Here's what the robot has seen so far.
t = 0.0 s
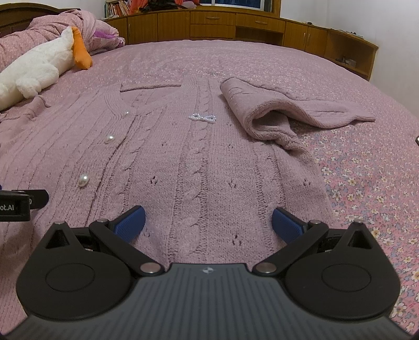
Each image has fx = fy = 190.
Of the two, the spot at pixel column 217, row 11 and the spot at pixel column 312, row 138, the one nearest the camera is the spot at pixel column 312, row 138.
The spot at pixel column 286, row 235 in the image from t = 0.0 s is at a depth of 0.102 metres.
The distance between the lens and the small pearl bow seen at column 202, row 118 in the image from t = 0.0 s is 0.240 metres.
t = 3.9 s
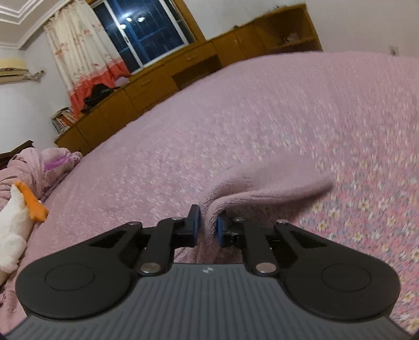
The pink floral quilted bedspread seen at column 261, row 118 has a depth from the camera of 0.282 metres.
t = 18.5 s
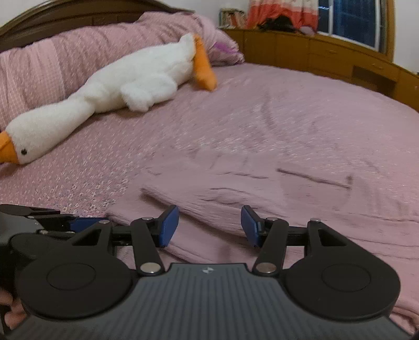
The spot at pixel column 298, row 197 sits 0.259 metres from the camera.
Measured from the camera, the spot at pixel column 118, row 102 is 0.557 metres away.
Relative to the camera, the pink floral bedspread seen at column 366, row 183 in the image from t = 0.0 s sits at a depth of 0.162 metres.
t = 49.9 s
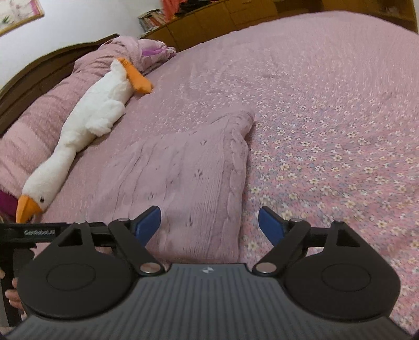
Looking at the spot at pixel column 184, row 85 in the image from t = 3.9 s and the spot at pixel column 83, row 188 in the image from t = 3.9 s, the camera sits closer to the spot at pixel column 83, row 188 in the image from t = 3.9 s.
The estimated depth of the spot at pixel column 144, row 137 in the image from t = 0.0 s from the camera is 0.204 metres.
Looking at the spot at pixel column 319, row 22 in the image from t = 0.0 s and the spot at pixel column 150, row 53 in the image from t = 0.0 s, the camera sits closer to the spot at pixel column 150, row 53 in the image from t = 0.0 s.
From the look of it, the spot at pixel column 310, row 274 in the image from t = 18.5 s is 0.048 metres from the camera.
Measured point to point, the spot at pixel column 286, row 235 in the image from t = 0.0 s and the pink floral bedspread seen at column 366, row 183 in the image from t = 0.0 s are 0.141 metres apart.
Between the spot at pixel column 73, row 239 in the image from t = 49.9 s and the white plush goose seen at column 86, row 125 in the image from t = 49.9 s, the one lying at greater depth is the white plush goose seen at column 86, row 125 in the image from t = 49.9 s.
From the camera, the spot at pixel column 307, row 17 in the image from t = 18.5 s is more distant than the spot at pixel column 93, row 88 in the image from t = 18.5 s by 1.211 metres.
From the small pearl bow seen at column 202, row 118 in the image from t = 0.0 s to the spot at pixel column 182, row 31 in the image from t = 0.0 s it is 2.236 metres.
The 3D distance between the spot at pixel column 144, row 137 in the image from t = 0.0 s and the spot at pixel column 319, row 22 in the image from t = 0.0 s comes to 3.157 metres.
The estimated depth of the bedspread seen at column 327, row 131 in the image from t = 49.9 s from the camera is 0.243 metres.
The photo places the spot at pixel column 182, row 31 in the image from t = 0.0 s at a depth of 1.885 metres.
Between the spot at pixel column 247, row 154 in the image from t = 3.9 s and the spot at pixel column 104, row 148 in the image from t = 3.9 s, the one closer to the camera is the spot at pixel column 247, row 154 in the image from t = 3.9 s.
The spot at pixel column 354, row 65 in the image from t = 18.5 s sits 1.499 metres from the camera.
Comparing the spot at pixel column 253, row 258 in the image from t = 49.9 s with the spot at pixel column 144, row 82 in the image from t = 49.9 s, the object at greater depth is the spot at pixel column 144, row 82 in the image from t = 49.9 s.
